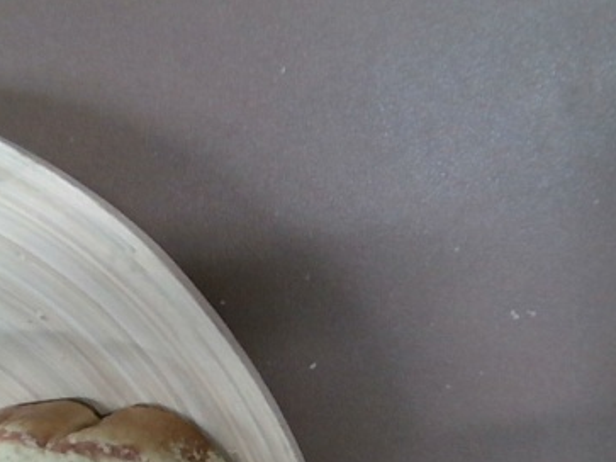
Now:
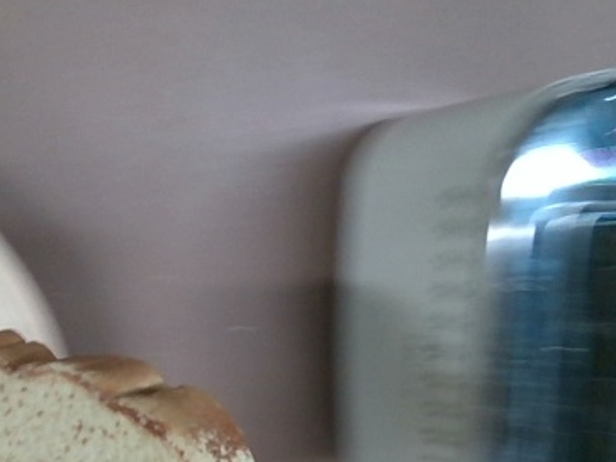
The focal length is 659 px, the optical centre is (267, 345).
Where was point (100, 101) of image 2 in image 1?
out of view
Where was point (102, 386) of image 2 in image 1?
moved
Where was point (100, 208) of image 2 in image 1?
[375, 190]
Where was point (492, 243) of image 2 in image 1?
out of view
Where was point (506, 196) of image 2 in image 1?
out of view
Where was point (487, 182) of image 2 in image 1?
out of view
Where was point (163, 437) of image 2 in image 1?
moved
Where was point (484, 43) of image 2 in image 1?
out of view
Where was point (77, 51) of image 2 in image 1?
out of view
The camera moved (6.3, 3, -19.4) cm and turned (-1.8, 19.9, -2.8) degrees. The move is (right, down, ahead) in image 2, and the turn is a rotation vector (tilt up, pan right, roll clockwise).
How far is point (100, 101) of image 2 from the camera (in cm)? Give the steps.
Match in image 1: out of view, so can't triangulate
Depth by eye ≈ 36.0 cm
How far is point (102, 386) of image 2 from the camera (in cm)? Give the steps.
Match in image 1: it moved, so can't triangulate
Depth by eye ≈ 17.4 cm
